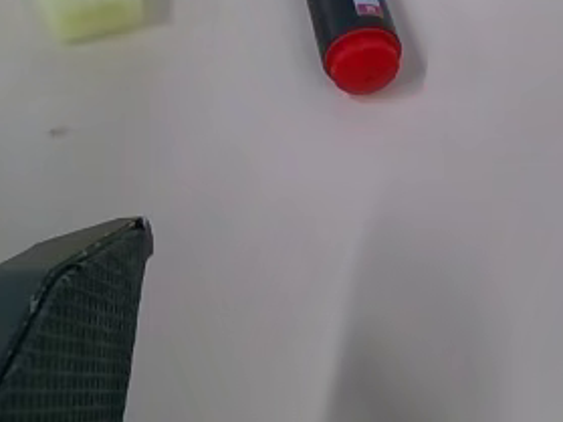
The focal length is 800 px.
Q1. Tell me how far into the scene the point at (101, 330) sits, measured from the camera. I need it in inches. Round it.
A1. 3

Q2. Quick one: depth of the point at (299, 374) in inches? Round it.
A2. 6

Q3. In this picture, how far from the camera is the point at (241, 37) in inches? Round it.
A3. 8

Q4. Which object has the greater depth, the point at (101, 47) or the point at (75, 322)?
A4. point at (101, 47)

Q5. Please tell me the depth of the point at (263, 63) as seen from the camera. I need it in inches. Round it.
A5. 8

